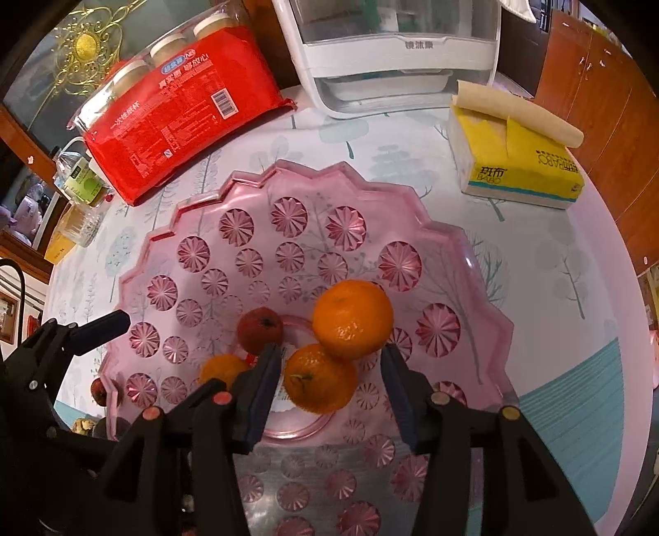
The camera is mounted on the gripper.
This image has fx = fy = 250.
Question: Find the distance between the small red fruit at (259,328) and the camera.
A: 159 mm
B: 336 mm
Answer: A: 159 mm

Question: What's the distance from my viewpoint to the yellow tissue pack at (502,158)?
A: 238 mm
B: 153 mm
Answer: B: 153 mm

Question: What's the 3D distance the orange at (353,315) to the red package at (218,84)?
A: 170 mm
B: 88 mm
C: 328 mm
D: 46 mm
Answer: C: 328 mm

Question: What distance separates the red package at (218,84) from the camera?
A: 114 mm
B: 224 mm
Answer: B: 224 mm

Question: What's the depth to the orange at (353,315)?
A: 127 mm
B: 71 mm
Answer: A: 127 mm

Question: Would the orange at (353,315) make it through a 20 mm-wide passage?
A: No
B: Yes
Answer: A: No

